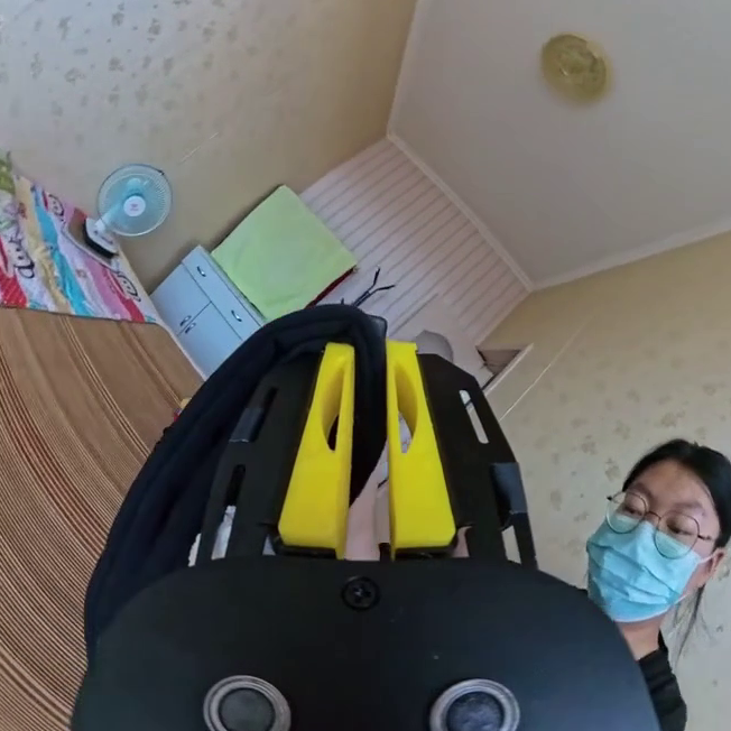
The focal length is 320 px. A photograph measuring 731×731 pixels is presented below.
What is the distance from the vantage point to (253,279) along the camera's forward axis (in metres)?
2.201

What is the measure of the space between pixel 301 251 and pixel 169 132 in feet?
4.190

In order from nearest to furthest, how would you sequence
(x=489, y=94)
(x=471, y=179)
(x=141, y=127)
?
(x=141, y=127) → (x=489, y=94) → (x=471, y=179)

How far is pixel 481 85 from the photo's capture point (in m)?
1.543

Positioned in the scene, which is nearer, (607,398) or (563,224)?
(607,398)

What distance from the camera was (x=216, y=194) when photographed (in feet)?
5.766

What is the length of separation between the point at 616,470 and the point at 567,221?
202.5 centimetres

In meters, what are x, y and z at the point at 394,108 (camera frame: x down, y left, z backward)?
(-2.298, -0.237, -2.248)

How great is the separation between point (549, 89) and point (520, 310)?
6.006 ft

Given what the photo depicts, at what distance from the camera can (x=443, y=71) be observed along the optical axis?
1630mm

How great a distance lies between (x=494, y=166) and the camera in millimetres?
2070

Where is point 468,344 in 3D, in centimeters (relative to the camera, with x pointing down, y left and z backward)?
(-17.7, -89.6, -266.8)

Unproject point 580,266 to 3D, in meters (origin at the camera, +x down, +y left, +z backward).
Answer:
(-0.805, -1.781, -2.168)

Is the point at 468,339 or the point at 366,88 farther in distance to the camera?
the point at 468,339

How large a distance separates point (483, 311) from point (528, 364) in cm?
110.1

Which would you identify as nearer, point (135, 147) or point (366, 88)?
point (135, 147)

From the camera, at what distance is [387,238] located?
2.625 meters

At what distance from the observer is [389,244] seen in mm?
2625

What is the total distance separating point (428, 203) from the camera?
267.2 cm

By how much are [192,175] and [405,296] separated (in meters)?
1.858

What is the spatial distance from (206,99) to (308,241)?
1277 millimetres

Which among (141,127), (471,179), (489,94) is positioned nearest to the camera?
(141,127)

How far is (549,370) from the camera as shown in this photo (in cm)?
150.9
